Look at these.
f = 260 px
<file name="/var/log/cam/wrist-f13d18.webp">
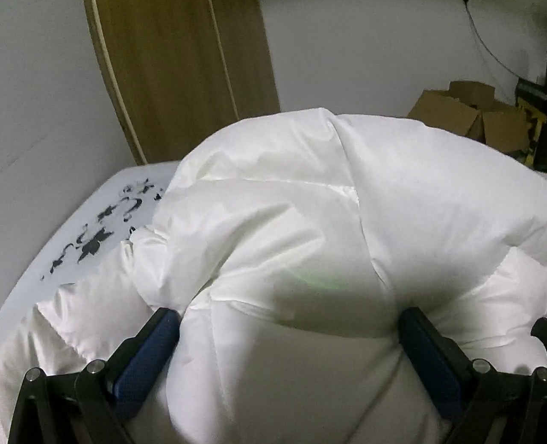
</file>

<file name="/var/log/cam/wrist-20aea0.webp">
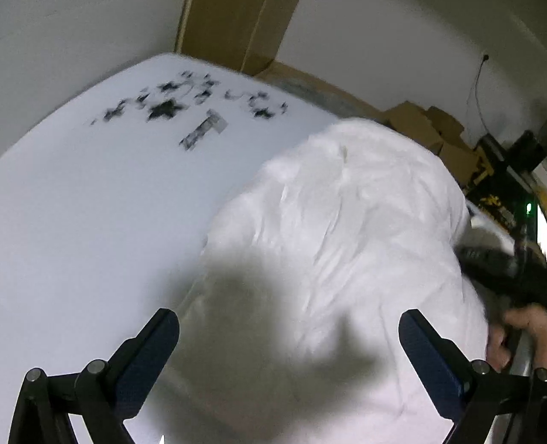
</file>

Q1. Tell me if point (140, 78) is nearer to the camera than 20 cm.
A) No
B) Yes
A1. A) No

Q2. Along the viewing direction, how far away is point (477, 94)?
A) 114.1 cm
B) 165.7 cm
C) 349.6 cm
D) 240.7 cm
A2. A) 114.1 cm

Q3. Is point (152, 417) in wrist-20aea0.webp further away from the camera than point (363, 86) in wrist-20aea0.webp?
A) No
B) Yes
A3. A) No

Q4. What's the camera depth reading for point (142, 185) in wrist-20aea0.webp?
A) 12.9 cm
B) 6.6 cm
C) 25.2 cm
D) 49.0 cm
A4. C) 25.2 cm

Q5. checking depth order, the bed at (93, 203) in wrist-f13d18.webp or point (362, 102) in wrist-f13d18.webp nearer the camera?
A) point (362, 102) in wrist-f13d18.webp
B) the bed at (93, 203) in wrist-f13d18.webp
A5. B) the bed at (93, 203) in wrist-f13d18.webp

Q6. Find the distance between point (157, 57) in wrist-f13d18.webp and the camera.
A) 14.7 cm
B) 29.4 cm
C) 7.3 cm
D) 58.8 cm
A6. D) 58.8 cm

